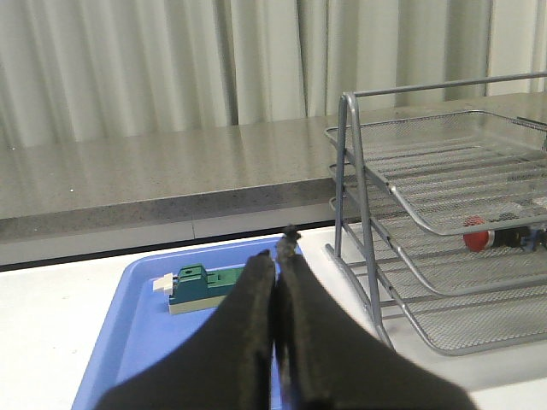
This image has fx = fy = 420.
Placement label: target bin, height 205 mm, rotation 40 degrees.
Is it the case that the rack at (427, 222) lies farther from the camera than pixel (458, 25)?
no
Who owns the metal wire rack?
The photo cannot show that.
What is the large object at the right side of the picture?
A metal wire rack.
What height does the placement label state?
205 mm.
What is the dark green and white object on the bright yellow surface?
The surface is blue, not yellow.
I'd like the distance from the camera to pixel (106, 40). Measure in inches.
45.1 inches
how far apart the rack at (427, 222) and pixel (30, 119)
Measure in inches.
46.6 inches
